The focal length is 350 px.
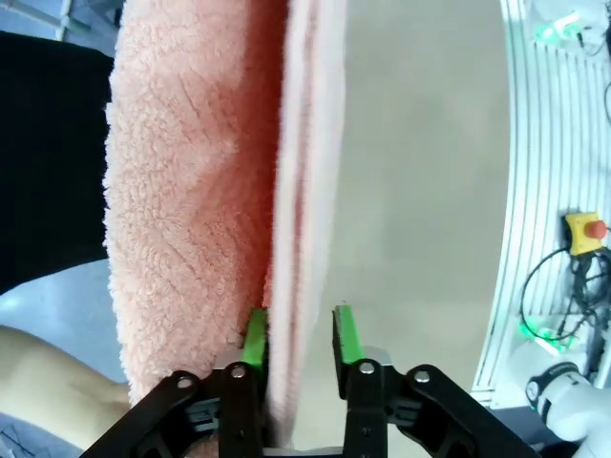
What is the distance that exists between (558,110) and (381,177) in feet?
1.531

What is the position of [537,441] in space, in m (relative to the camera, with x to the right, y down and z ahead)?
(1.421, 1.265, 1.496)

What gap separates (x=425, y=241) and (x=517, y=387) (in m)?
0.488

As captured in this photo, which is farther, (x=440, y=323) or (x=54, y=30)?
(x=54, y=30)

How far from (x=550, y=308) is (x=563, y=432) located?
0.974 ft

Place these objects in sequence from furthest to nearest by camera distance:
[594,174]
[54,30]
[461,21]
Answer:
[54,30] → [594,174] → [461,21]

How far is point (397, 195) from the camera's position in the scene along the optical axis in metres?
0.484

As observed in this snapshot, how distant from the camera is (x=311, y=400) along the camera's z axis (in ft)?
1.809

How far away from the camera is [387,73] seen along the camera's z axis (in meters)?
0.458

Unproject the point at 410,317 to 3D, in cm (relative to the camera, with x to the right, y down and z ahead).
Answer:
(16.4, 12.9, 51.2)

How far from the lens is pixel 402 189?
1.583 ft

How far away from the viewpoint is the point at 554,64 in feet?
1.765

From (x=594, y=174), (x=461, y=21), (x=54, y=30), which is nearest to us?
(x=461, y=21)

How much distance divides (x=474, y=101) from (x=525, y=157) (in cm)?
23.3

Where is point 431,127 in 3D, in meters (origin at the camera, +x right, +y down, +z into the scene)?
(0.184, -0.155, 0.464)

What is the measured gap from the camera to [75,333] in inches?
63.38

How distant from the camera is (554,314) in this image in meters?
0.625

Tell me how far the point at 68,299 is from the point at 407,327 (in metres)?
1.819

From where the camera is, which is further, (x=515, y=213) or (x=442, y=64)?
(x=515, y=213)

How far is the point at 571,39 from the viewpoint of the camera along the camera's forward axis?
50.3 cm

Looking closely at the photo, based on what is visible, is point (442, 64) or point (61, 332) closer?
point (442, 64)

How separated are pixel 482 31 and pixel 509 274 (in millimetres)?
465

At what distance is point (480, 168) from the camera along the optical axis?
1.527 feet
